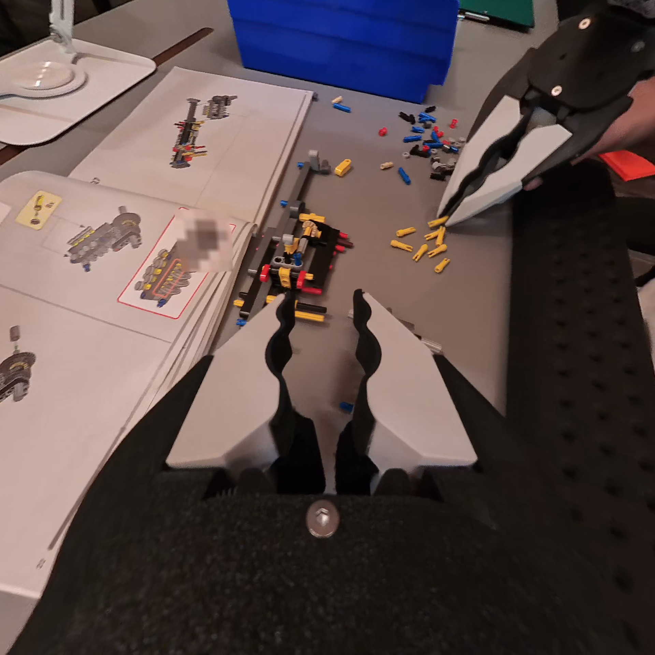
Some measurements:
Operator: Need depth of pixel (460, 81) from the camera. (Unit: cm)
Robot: 43.4
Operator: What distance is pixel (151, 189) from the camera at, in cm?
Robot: 26.3
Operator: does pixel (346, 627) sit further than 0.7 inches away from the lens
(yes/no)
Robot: yes
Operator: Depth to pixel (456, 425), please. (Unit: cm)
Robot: 7.1
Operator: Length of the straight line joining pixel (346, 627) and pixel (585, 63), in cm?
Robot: 33.7
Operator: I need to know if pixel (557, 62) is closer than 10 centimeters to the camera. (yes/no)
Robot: no
